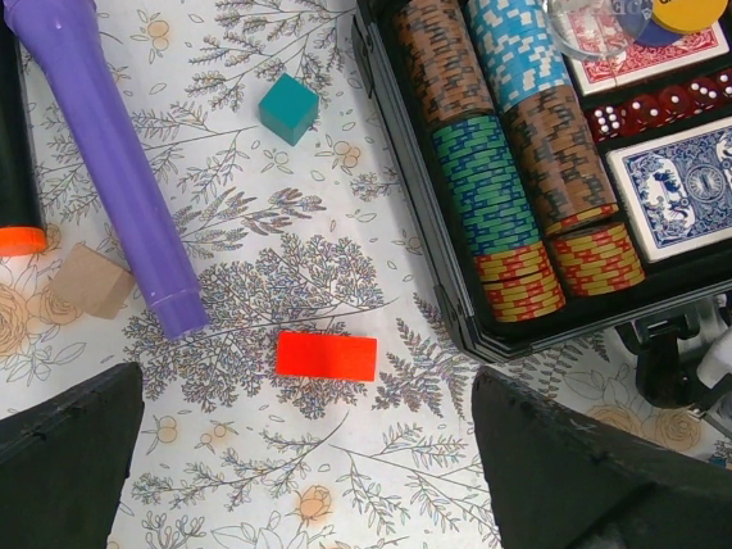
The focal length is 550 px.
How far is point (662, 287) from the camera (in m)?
0.286
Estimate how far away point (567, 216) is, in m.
0.288
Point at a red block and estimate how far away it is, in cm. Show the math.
Position in the image: (328, 357)
Edges: (278, 352), (375, 360)
Size in the image = √((375 - 278)² + (360 - 352)²) = 97 px
True size ≈ 5.4 cm
Depth = focal length · true size / size in the image = 550 · 5.4 / 97 = 30.6 cm
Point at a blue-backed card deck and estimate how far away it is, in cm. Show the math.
Position in the image: (701, 184)
Edges: (685, 131), (720, 240)
Size in the image = √((720 - 685)² + (240 - 131)²) = 114 px
True size ≈ 6.5 cm
Depth = focal length · true size / size in the image = 550 · 6.5 / 114 = 31.4 cm
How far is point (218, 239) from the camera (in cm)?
32.6
